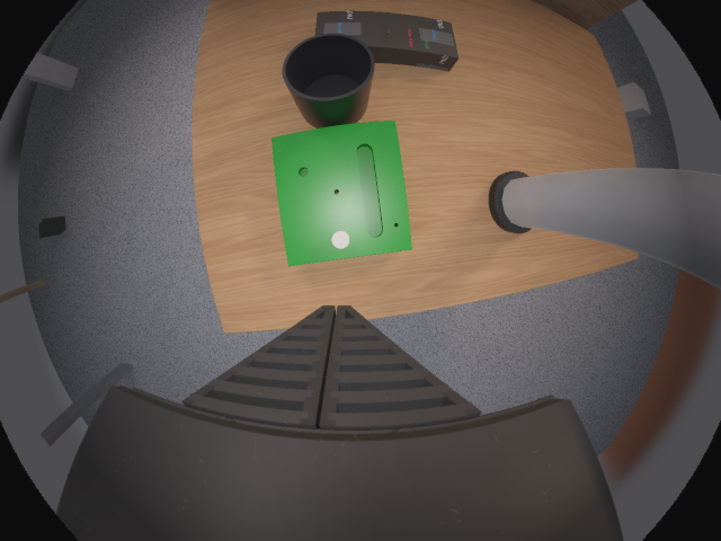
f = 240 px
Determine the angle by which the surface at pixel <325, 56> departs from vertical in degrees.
About 0°
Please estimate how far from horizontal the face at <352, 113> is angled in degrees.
About 89°
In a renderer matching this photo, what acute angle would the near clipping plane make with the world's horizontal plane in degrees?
About 13°
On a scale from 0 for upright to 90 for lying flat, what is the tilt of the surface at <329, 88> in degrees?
About 90°
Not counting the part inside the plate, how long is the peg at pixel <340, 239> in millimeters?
About 19 mm
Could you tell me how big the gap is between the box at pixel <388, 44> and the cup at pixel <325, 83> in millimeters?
About 21 mm
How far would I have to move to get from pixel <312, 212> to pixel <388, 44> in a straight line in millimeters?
About 240 mm
